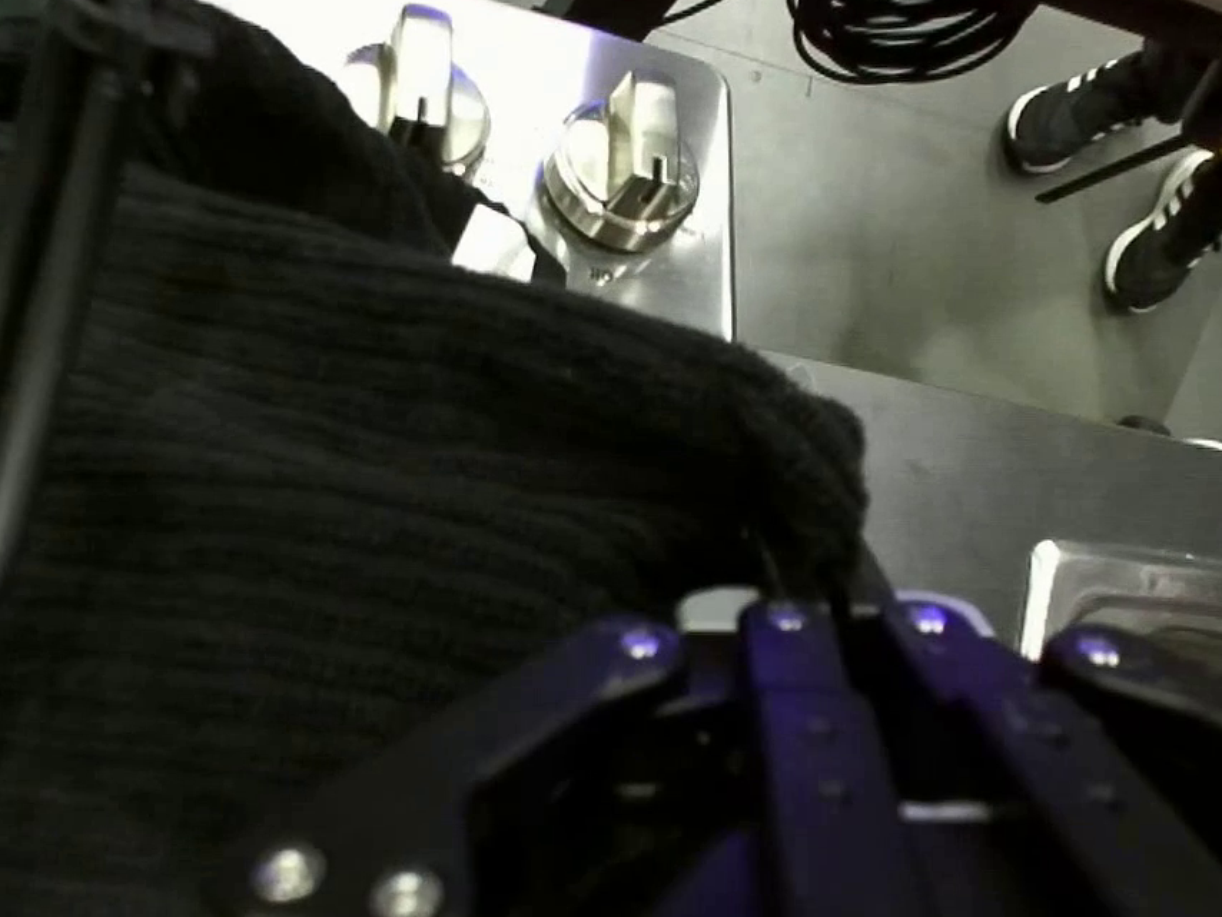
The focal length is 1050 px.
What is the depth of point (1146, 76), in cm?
135.6
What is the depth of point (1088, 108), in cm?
145.5
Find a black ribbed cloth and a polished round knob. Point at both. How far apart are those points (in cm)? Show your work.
Black ribbed cloth: at (437, 530), depth ≈ 16.9 cm
Polished round knob: at (621, 182), depth ≈ 32.1 cm
Offset across the image ≈ 10.3 cm
Depth offset = 32.1 - 16.9 = 15.2 cm
Distance = √(offset across the image² + depth offset²) = √(10.3² + 15.2²) = 18.4 cm
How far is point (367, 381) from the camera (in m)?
0.177
